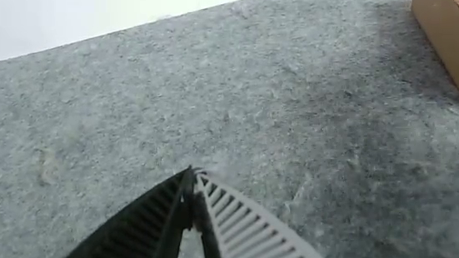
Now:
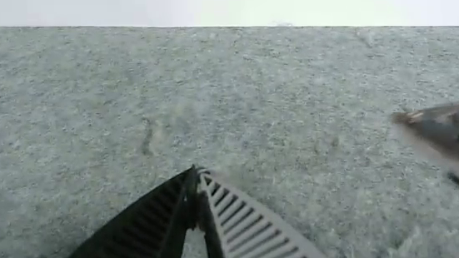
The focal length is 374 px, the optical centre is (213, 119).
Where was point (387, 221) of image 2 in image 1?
[282, 177]
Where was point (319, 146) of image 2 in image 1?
[212, 125]
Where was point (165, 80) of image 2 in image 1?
[52, 104]
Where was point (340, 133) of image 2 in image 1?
[230, 107]
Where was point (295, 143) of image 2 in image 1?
[190, 129]
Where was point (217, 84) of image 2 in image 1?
[106, 93]
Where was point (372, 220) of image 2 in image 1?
[269, 181]
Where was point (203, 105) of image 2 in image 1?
[95, 118]
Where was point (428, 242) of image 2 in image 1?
[319, 184]
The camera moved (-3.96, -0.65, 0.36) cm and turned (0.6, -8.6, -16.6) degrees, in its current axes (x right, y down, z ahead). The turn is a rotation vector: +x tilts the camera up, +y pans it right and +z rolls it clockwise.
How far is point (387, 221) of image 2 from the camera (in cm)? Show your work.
Match in image 1: (282, 177)
Lens distortion: small
Corrected for the turn = (282, 177) rotated by (-0.6, 8.6, 16.6) degrees = (320, 209)
Parallax in x = 320 - 387 = -67 px
Pixels from centre = 320 - 213 = 107 px
Depth = (focal length * move right - pixels from centre * move ahead) / parallax = (374 * (-3.96) - 107 * 0.36) / (-67) = (-1481.04 - 38.52) / (-67) = -1519.56 / (-67) = 22.7 cm
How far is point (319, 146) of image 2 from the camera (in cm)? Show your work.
Match in image 1: (212, 125)
Lens distortion: small
Corrected for the turn = (212, 125) rotated by (-0.6, 8.6, 16.6) degrees = (265, 137)
Parallax in x = 265 - 319 = -54 px
Pixels from centre = 265 - 213 = 52 px
Depth = (focal length * move right - pixels from centre * move ahead) / parallax = (374 * (-3.96) - 52 * 0.36) / (-54) = (-1481.04 - 18.72) / (-54) = -1499.76 / (-54) = 27.8 cm
